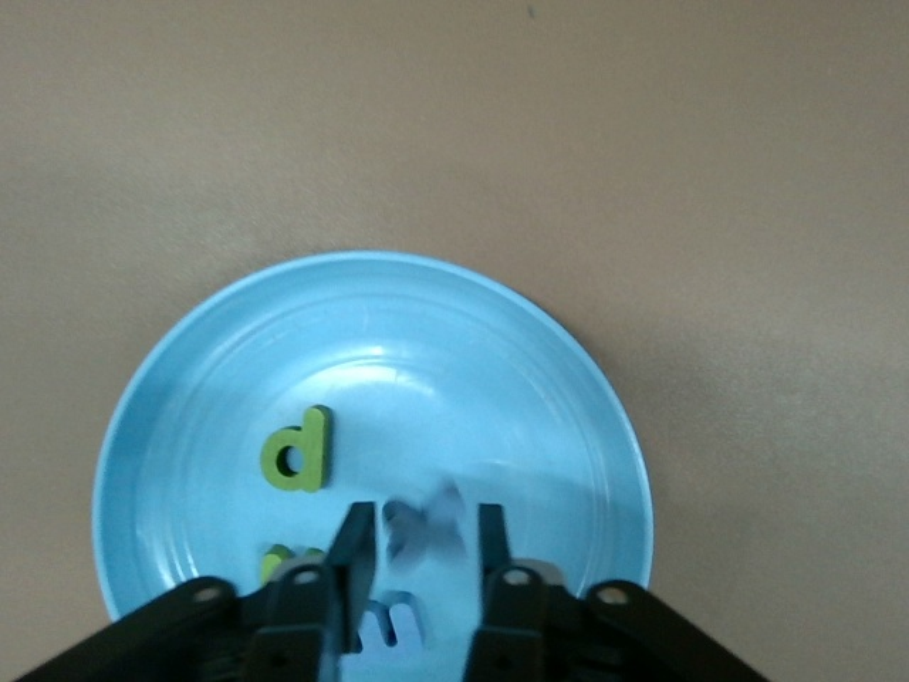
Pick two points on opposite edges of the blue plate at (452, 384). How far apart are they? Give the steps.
True size: about 19.0 cm
Opposite edges: (119, 403), (651, 523)
Size in pixels = sqrt((651 - 119)^2 + (523 - 403)^2) = 545 px
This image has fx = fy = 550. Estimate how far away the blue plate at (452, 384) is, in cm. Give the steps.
Depth = focal length * true size / size in pixels = 550 * 19.0 / 545 = 19.2 cm
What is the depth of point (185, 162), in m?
0.21
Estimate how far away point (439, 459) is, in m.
0.21
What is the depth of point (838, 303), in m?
0.21
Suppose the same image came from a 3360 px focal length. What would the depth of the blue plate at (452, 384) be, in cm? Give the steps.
Depth = focal length * true size / size in pixels = 3360 * 19.0 / 545 = 117.1 cm
